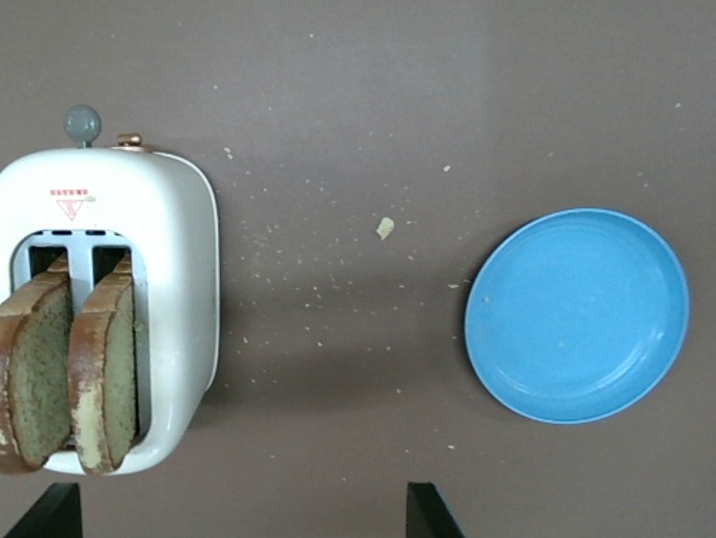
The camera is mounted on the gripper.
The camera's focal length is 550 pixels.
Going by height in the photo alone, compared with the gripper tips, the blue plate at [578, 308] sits higher.
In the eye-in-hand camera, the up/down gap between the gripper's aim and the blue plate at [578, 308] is 1.0 centimetres up.
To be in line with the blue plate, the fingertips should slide 28.5 centimetres to the right.
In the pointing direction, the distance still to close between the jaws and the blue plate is 34.6 centimetres.
